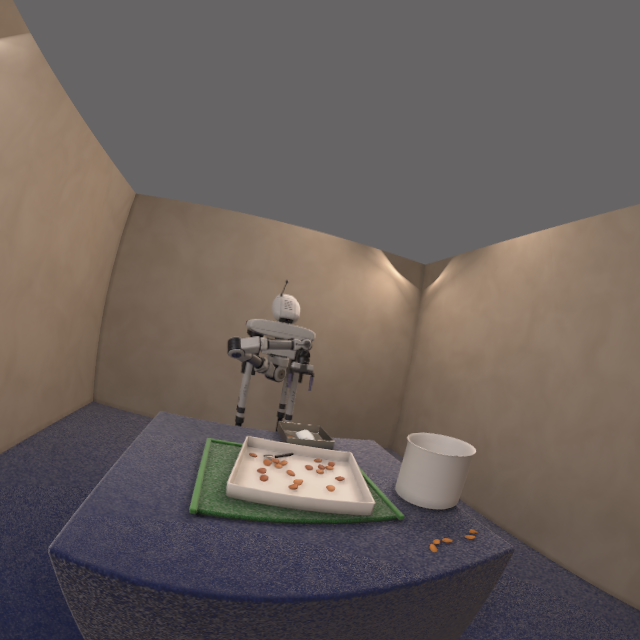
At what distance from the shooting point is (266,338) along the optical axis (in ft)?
4.884

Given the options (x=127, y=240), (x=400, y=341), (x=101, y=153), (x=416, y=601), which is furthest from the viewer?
(x=400, y=341)

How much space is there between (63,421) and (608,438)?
429.6 centimetres

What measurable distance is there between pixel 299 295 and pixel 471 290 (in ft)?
6.193

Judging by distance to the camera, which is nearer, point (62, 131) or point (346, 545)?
point (346, 545)

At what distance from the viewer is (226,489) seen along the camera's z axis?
735 mm

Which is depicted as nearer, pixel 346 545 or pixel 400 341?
pixel 346 545

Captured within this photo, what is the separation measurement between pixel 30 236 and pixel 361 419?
380.2cm

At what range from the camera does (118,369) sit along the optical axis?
110.86 inches

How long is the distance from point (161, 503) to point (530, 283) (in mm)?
2768

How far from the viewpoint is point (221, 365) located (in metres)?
3.133

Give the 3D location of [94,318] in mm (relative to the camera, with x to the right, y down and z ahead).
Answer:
(-2419, -16, 2581)

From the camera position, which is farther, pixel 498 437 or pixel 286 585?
pixel 498 437

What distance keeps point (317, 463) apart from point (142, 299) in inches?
109.58

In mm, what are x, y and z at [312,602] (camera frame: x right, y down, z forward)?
(-15, 571, 414)

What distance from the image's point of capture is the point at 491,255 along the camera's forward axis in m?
2.609

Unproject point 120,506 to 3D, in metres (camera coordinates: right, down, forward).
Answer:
(-0.503, 0.471, 0.533)

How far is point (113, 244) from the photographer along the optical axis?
8.803ft

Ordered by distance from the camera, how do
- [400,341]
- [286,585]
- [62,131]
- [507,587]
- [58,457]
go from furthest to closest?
[400,341] > [58,457] > [62,131] > [507,587] > [286,585]

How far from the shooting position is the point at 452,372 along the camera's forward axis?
2896 mm

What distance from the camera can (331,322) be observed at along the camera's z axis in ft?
11.355

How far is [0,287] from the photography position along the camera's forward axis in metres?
1.087

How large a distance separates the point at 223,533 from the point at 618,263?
2.520 metres
